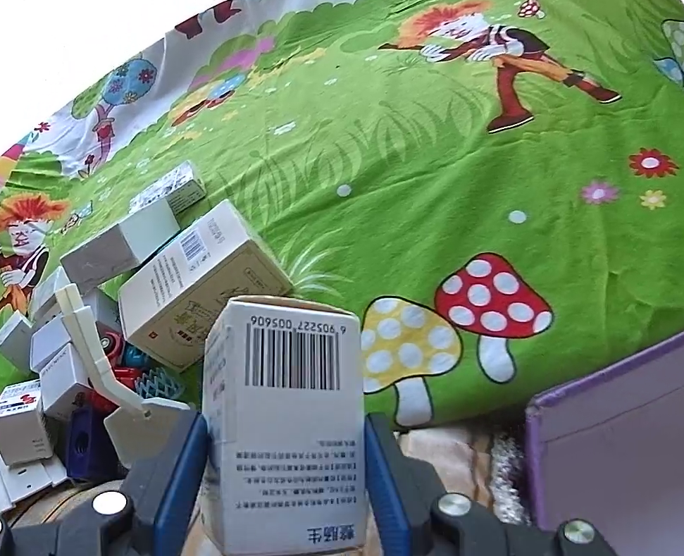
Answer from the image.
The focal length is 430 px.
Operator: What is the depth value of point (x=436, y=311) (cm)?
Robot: Looks like 22.5 cm.
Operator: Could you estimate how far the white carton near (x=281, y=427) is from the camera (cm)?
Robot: That's 9.8 cm.
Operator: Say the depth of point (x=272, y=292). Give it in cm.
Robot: It's about 26.1 cm away.
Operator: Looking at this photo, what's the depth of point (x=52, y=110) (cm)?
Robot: Depth: 65.6 cm.
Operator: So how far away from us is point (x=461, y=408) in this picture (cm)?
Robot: Its depth is about 19.5 cm.
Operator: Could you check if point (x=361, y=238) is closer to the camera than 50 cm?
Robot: Yes
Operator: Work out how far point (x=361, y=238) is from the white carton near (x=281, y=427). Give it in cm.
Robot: 18.6 cm or so.
